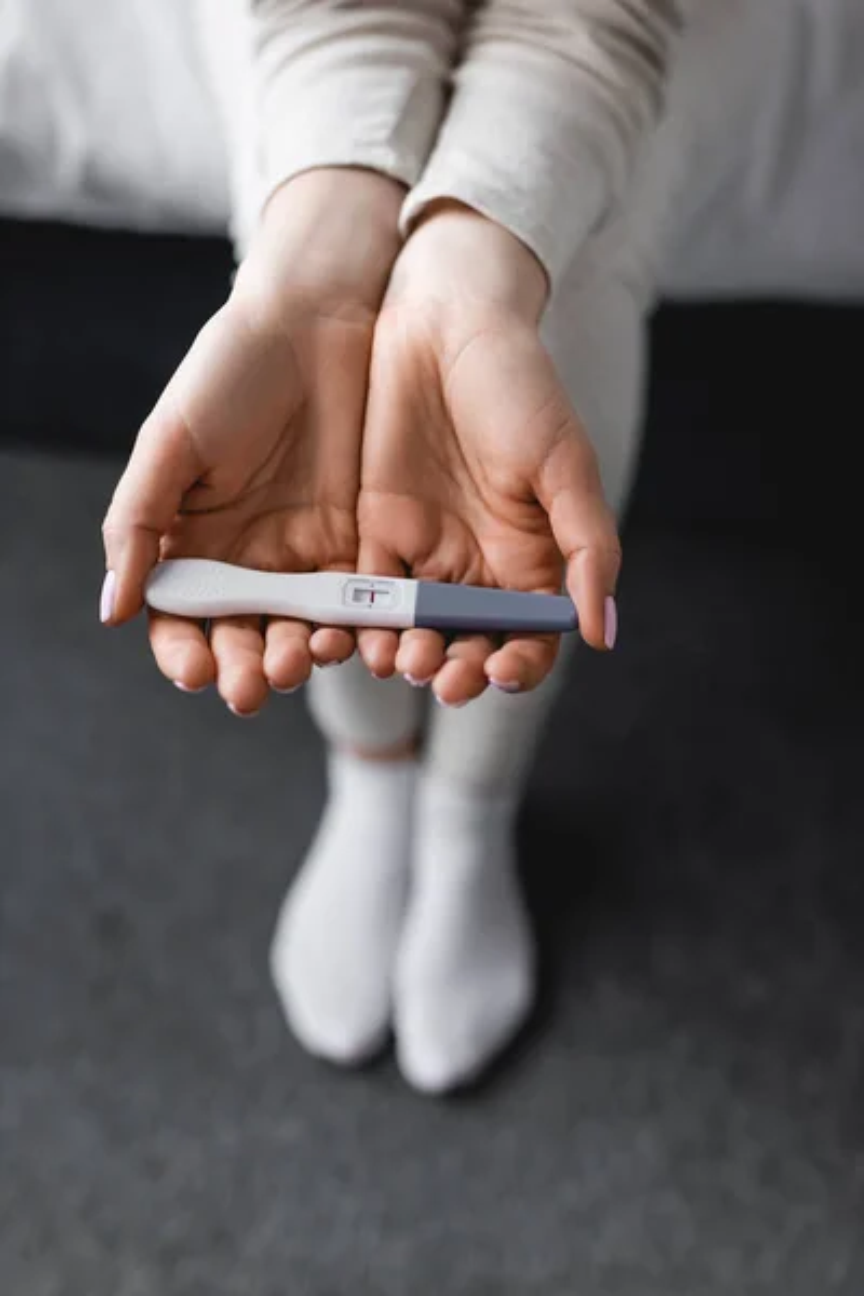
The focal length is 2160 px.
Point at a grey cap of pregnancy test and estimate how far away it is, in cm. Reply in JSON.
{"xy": [491, 610], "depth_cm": 70.9}
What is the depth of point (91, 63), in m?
0.851
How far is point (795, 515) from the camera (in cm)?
104.0
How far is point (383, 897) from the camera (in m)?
0.959
